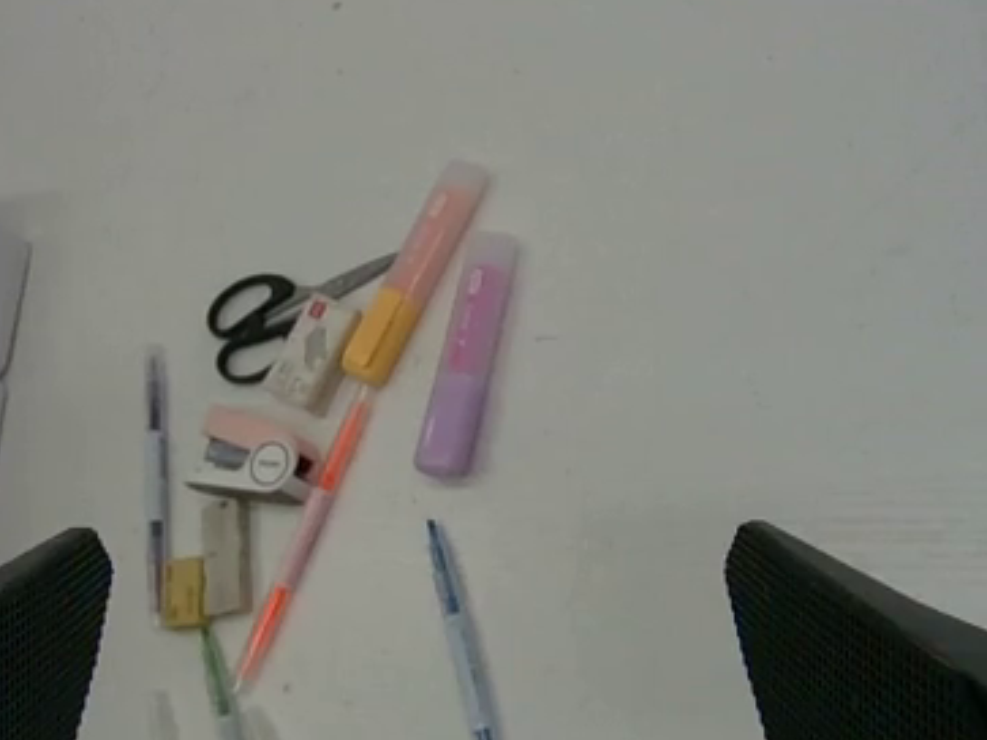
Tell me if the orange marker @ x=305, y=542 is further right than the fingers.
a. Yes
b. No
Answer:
b.
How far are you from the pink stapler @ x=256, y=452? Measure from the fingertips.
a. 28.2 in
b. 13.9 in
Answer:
b.
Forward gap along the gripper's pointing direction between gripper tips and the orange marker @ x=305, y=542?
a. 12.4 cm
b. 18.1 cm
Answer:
b.
